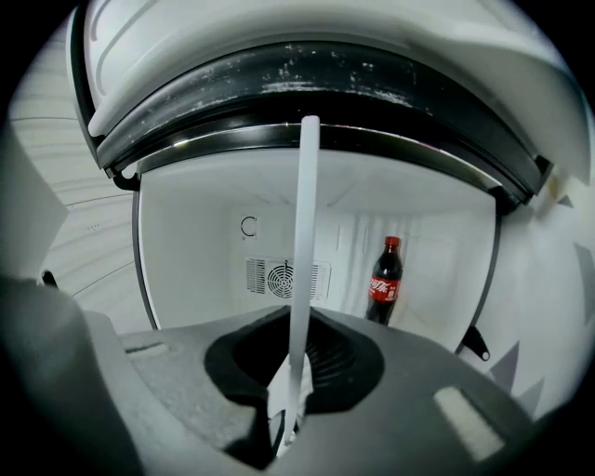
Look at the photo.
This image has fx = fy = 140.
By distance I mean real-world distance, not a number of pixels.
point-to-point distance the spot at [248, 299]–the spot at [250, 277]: 65 millimeters
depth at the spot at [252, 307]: 341 millimeters
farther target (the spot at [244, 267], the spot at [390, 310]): the spot at [244, 267]
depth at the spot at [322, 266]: 315 millimeters
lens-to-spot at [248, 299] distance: 341 millimeters
